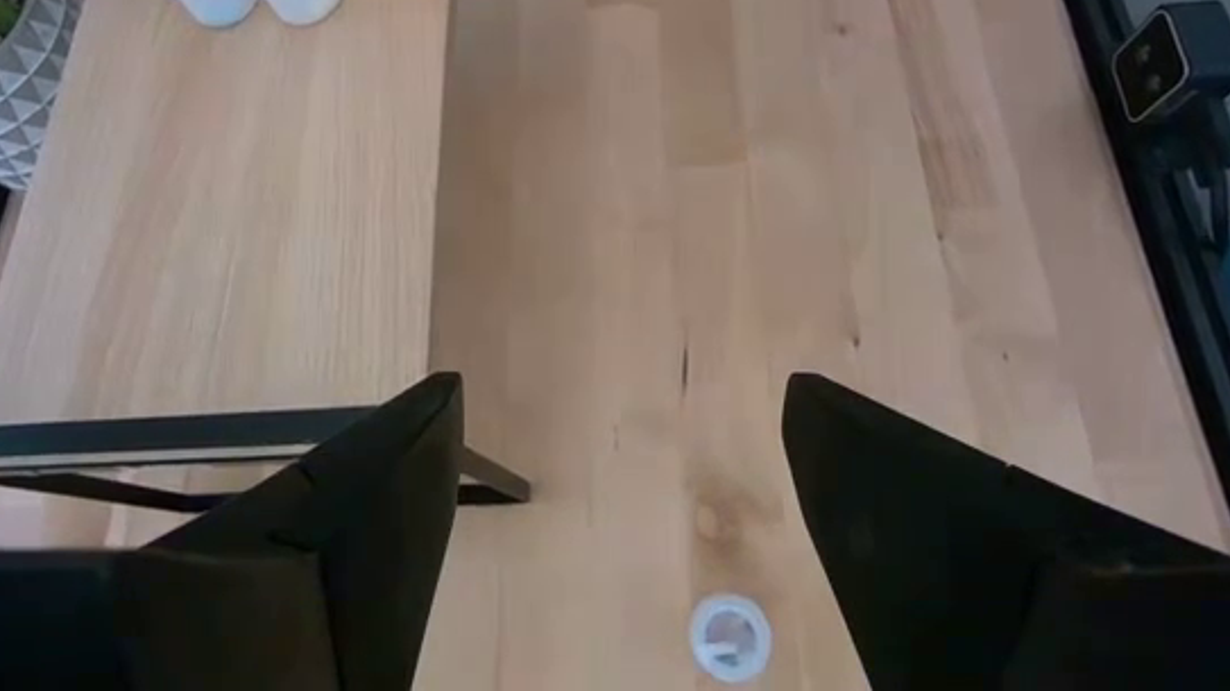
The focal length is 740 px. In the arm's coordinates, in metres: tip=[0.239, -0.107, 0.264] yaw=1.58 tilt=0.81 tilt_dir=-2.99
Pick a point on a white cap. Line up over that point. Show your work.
White cap: at (732, 642)
Spot straight below the gripper: (662, 573)
Offset right in the picture ≈ 0.030 m
Offset up in the picture ≈ -0.030 m
Picture right, in the arm's axes = (cos(yaw), sin(yaw)) = (cos(1.58), sin(1.58)) = (-0.009, 1.000)
Picture up, in the arm's axes = (-sin(yaw), cos(yaw)) = (-1.000, -0.009)
Move = offset right * picture right + offset up * picture up = 0.030 * (-0.009, 1.000) + (-0.030) * (-1.000, -0.009) = (0.030, 0.030) m
New position = tip + move = (0.239, -0.107) + (0.030, 0.030) = (0.269, -0.077) m
Distance to move = sqrt(0.030^2 + 0.030^2) = 0.042 m
Lined up already (within 0.02 m)? 0.042 >= 0.02, so no
